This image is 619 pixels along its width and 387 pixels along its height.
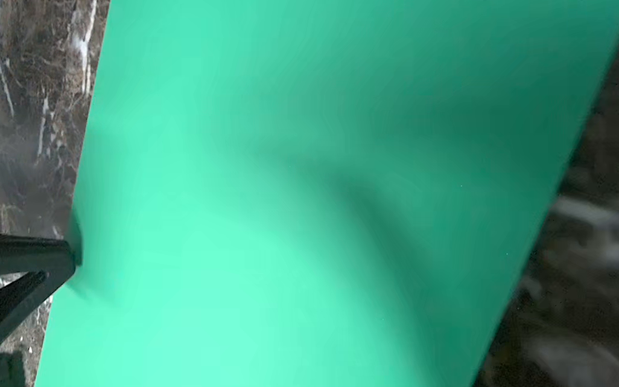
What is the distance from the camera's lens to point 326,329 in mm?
137

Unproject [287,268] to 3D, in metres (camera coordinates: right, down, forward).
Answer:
(-0.009, 0.023, 0.141)

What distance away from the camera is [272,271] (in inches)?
5.66

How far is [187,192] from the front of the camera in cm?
16.1

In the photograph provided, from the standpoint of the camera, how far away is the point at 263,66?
140 millimetres

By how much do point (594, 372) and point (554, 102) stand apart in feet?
0.177

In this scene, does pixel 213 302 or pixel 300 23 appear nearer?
pixel 300 23

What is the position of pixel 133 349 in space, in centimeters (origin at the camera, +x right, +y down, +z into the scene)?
(-8.4, 6.8, 18.7)

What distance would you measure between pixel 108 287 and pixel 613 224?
192 mm

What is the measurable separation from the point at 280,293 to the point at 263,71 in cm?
7.1

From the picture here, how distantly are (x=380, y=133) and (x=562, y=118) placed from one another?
0.040 m

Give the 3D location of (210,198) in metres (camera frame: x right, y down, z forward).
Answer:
(-0.039, 0.002, 0.155)

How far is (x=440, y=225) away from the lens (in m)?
0.119

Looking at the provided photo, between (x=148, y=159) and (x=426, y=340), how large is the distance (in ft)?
0.406

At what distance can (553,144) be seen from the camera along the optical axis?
0.346ft

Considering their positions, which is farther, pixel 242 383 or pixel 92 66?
pixel 92 66

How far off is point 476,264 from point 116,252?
0.510 ft

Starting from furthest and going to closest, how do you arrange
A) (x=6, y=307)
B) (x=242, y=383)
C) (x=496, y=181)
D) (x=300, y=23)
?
1. (x=6, y=307)
2. (x=242, y=383)
3. (x=300, y=23)
4. (x=496, y=181)

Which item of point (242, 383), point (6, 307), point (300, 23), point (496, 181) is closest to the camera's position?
point (496, 181)

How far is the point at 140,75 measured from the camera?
0.175 meters

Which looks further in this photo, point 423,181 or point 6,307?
point 6,307

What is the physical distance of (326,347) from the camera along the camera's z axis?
0.138 meters

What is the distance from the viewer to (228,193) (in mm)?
150
